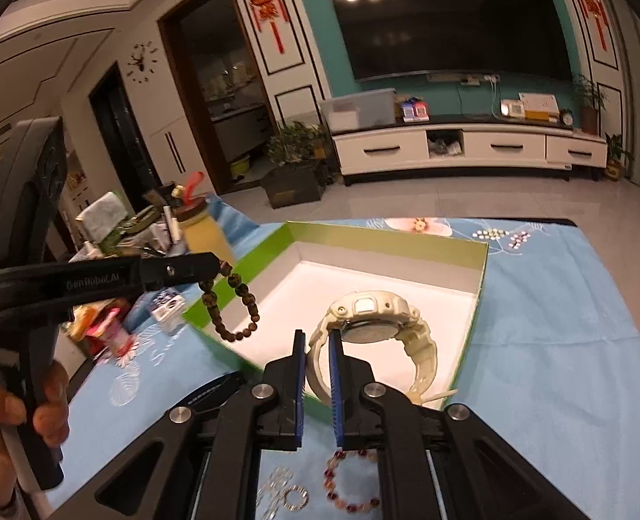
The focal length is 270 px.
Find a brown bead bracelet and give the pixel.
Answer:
(231,305)

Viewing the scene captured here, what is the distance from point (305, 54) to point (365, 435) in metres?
2.172

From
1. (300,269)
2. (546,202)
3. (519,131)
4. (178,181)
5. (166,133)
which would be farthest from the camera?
(178,181)

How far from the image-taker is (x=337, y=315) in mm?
115

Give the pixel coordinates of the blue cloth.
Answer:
[557, 334]

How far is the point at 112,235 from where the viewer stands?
54.7 cm

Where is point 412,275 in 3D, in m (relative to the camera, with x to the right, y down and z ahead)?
(0.113, 0.018, 0.319)

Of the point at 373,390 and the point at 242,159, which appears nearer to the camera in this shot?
the point at 373,390

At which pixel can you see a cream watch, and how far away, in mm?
(369,319), 118 mm

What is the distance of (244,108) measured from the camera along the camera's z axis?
127.17 inches

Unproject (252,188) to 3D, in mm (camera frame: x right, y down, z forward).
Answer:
(-651, -701, 2533)

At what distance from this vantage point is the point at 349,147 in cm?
166.7

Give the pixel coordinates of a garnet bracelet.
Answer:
[351, 483]

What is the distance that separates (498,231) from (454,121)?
141.2 centimetres

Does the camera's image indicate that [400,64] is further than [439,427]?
Yes

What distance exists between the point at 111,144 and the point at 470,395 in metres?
4.309

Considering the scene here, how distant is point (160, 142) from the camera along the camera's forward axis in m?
2.419

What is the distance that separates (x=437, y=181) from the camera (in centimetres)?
162.0

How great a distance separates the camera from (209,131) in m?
2.424

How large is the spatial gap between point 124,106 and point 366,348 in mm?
4122

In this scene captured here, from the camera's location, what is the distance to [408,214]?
1.378 metres
